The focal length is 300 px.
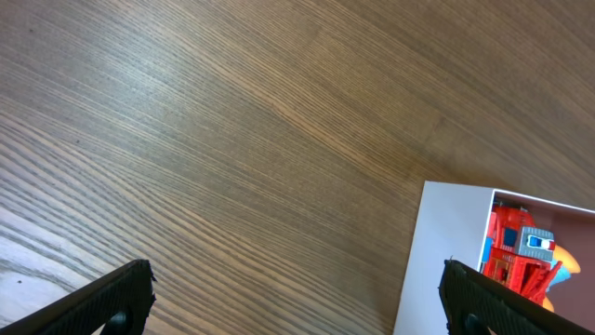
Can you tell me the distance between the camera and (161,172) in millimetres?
275

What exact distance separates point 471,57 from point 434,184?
15.8cm

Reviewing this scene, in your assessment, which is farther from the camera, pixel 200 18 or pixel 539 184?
pixel 539 184

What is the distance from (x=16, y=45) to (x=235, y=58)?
179 millimetres

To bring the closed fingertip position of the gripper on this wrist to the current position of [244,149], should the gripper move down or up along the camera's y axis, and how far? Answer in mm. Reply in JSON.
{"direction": "up", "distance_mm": 52}

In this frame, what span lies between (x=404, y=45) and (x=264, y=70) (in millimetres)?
155

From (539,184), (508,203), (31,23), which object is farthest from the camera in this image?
(539,184)

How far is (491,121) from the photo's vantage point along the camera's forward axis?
349 mm

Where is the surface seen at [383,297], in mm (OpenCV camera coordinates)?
(92, 139, 324)

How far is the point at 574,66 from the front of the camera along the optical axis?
37.2 centimetres

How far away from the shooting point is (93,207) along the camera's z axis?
0.26 metres

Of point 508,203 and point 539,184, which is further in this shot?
point 539,184

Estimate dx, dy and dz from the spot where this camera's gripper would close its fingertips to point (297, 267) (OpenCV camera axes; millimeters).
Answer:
(0, 66, 208)

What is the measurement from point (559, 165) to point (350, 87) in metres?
0.29

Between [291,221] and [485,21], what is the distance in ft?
1.04

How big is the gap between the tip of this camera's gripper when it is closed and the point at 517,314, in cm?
5.7

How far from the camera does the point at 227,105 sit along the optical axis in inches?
11.24

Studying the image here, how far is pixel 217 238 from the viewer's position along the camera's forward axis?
0.29 meters

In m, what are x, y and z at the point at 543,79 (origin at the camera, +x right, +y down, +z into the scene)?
(0.298, -0.108, 0.363)

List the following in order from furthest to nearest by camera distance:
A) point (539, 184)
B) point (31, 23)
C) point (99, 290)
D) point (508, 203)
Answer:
point (539, 184), point (508, 203), point (31, 23), point (99, 290)

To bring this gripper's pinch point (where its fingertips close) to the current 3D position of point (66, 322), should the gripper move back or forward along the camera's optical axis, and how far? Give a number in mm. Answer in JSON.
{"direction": "back", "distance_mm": 34}

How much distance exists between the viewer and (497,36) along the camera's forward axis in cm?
34.9

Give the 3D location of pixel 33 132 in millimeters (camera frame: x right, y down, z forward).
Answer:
(-224, -30, 253)

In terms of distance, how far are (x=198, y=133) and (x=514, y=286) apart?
12.58 inches

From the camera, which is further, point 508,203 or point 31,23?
point 508,203

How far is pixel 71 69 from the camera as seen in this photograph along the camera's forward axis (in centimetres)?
25.8

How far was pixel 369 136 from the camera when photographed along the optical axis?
31.6cm
